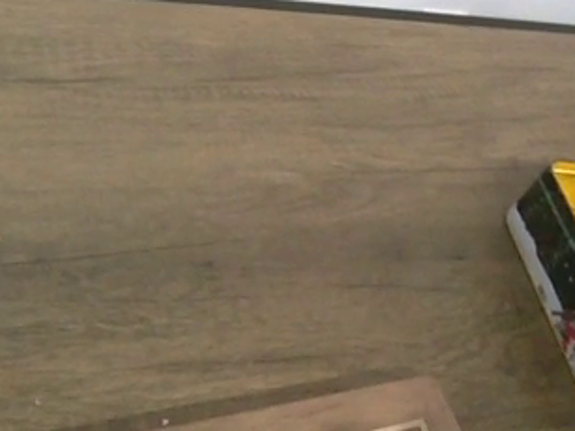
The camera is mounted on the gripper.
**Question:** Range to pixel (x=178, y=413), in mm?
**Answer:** Estimated at 352 mm.

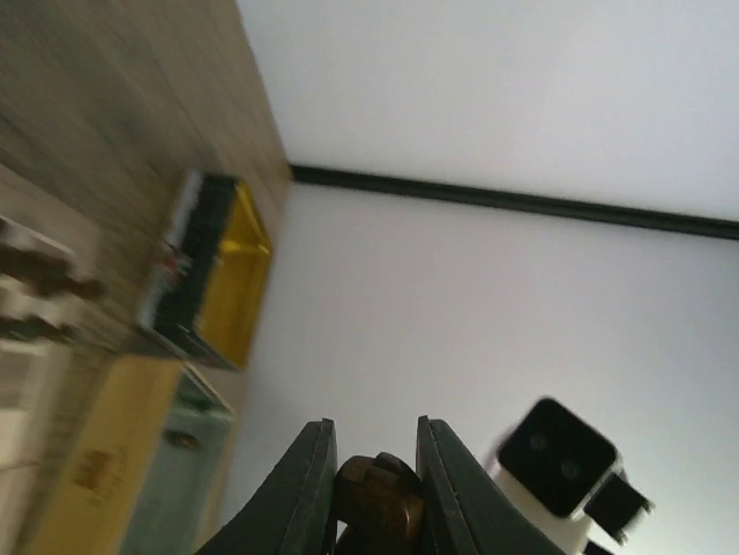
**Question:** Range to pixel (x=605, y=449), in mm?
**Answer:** Estimated at 197 mm.

